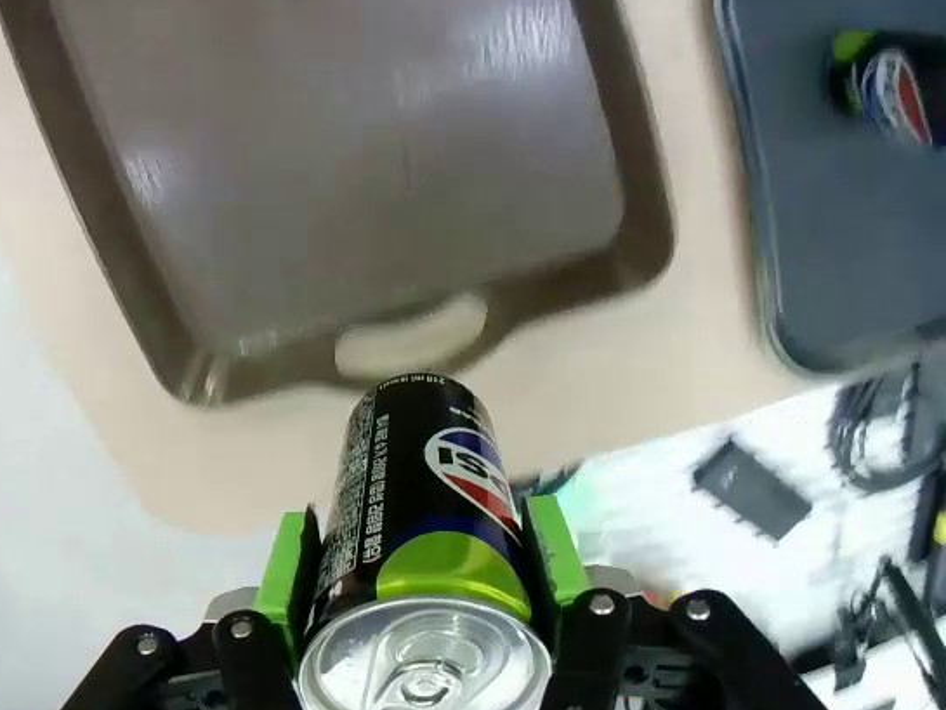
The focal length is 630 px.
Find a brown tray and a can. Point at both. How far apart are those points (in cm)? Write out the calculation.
Brown tray: pixel (327, 132), depth ≈ 29.2 cm
Can: pixel (422, 648), depth ≈ 10.5 cm
Difference in the image plane ≈ 17.2 cm
Depth difference = 29.2 - 10.5 = 18.7 cm
Straight-line distance = √(difference in the image plane² + depth difference²) = √(17.2² + 18.7²) = 25.4 cm
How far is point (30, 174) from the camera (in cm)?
31.3
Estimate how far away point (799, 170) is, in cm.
27.6
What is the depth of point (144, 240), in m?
0.326
